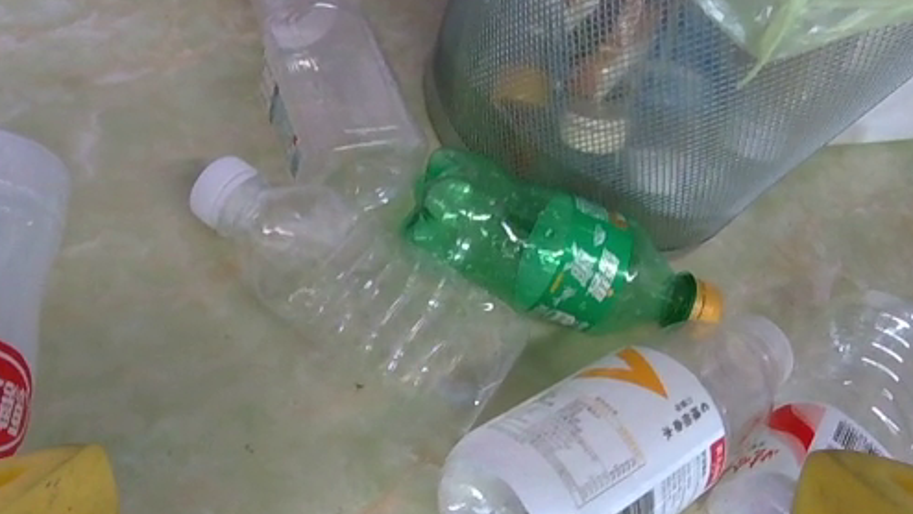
Q1. Starting at the green bottle @ column 566, row 259 and applying the offset to the white-labelled bottle @ column 340, row 119 twice, on which side of the white-labelled bottle @ column 340, row 119 do you land, right or left? Return JSON.
A1. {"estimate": "left"}

Q2. Suppose the frame were flipped horizontally; would the green bottle @ column 566, row 259 then be rightward of the white-labelled bottle @ column 340, row 119? Return JSON.
A2. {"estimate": "no"}

